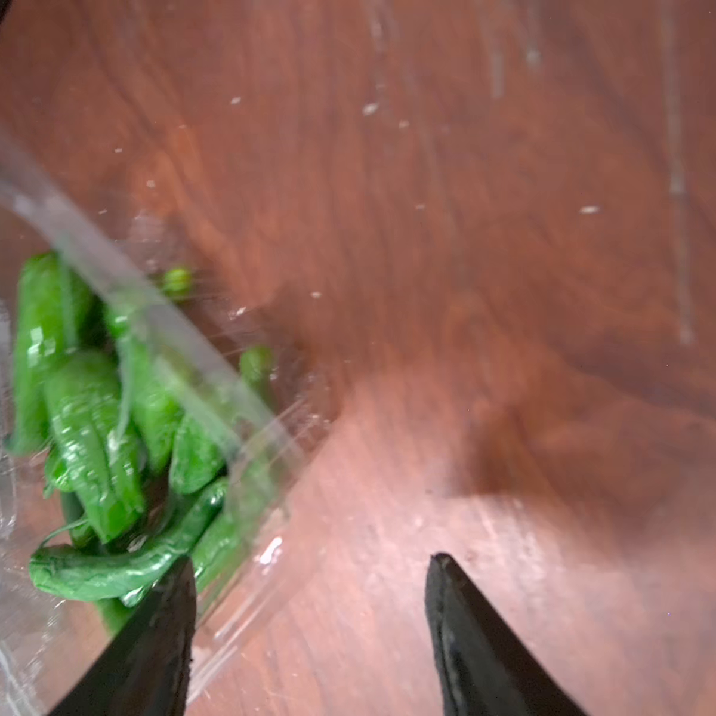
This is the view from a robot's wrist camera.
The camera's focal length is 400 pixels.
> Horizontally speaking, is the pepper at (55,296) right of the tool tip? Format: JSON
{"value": false}
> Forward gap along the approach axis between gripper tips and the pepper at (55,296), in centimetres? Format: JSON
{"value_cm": 6.1}
